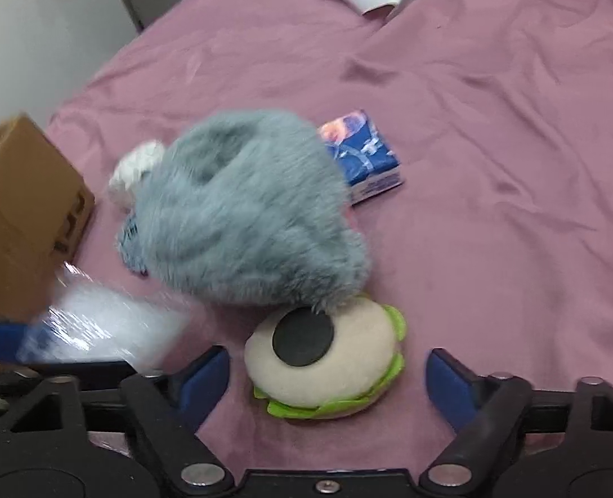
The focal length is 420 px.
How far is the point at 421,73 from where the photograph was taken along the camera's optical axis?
0.277m

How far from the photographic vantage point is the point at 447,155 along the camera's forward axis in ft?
0.725

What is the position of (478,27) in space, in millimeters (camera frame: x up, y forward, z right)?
(191, 303, 145)

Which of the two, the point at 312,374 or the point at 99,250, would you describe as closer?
the point at 312,374

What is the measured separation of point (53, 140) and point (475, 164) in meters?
0.424

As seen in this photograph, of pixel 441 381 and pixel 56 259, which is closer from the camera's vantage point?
pixel 441 381

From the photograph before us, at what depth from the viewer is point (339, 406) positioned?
141 mm

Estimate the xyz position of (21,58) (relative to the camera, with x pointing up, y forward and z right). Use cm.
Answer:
(63.5, 106.3, -96.4)

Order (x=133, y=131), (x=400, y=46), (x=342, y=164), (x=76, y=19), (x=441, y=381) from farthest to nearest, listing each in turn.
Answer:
(x=76, y=19)
(x=133, y=131)
(x=400, y=46)
(x=342, y=164)
(x=441, y=381)

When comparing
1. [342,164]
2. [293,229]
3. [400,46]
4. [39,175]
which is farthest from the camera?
[400,46]

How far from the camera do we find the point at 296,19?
1.282ft

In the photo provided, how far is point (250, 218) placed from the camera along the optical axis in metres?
0.135

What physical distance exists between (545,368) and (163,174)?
167mm

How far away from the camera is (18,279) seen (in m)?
0.223

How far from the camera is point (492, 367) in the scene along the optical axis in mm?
145

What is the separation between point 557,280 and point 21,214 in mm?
298

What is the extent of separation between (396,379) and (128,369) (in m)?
0.103

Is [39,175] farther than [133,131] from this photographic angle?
No

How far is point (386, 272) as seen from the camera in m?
0.188

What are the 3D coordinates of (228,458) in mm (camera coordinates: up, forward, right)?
(-86, 157, -33)

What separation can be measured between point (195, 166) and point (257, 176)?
3.4 cm

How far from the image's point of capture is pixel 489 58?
0.885ft

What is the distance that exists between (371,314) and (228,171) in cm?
7.3
